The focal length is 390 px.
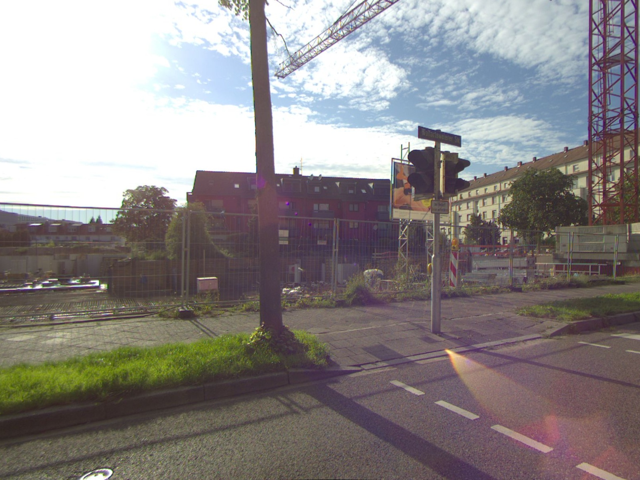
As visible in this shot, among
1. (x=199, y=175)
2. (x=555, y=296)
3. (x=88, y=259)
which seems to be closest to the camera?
(x=555, y=296)

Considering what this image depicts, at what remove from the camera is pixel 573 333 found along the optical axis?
23.1 feet

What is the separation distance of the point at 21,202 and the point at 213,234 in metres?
45.9

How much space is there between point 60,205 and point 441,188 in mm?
6401

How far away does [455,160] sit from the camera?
6583mm

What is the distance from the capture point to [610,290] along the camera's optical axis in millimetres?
11647

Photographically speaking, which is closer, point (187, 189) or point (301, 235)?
point (301, 235)

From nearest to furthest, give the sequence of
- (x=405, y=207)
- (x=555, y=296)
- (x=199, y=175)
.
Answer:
1. (x=555, y=296)
2. (x=405, y=207)
3. (x=199, y=175)

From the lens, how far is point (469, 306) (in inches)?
349

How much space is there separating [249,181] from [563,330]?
189 ft

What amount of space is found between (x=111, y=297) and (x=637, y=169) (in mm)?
43059

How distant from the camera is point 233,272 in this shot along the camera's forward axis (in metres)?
43.5

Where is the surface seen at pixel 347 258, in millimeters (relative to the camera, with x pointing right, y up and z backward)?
(3566, -2273, -51016)

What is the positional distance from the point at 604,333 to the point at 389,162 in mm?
8168

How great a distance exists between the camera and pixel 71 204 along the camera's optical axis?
6.88 m

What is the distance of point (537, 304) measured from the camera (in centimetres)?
863

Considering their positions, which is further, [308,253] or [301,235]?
[301,235]

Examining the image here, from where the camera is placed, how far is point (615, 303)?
949 centimetres

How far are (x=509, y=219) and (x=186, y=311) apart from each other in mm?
46826

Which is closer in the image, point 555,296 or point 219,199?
point 555,296

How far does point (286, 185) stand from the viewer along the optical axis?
62917 millimetres

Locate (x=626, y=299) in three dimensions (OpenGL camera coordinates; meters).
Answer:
(7.83, -1.46, -9.76)

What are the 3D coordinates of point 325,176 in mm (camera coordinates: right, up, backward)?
(1020, 10881, -70259)
